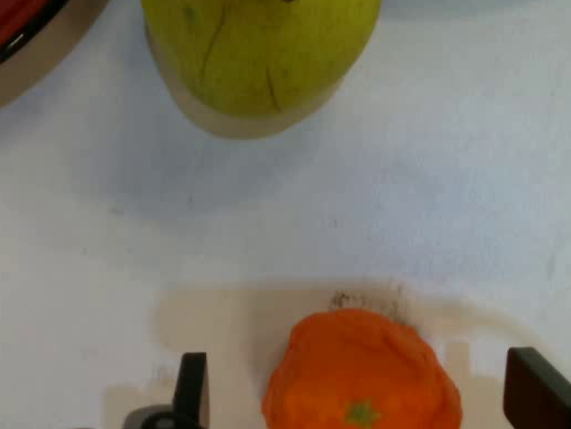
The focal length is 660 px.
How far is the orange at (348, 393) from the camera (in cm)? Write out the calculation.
Physical size ≈ 6.3 cm
Edge pixels: (263, 400), (455, 386)
Size in pixels = √((455 - 263)² + (400 - 386)²) = 193 px
Distance from the camera = focal length × physical size / size in pixels = 660 × 6.3 / 193 = 21.5 cm
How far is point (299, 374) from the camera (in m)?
0.211
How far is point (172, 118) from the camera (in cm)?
25.5
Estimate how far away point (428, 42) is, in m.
0.241
